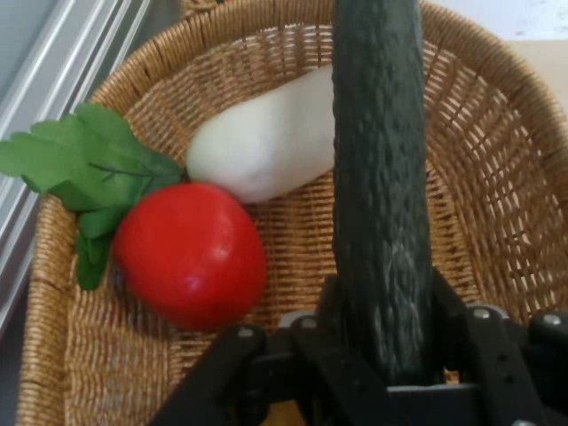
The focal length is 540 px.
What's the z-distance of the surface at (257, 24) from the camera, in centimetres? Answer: 31.8
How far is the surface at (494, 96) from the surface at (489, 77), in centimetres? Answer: 1.0
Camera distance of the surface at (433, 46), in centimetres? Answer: 30.6
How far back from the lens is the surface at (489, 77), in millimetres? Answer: 287
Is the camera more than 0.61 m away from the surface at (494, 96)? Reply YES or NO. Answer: NO
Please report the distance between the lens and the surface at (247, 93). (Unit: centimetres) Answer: 33.7
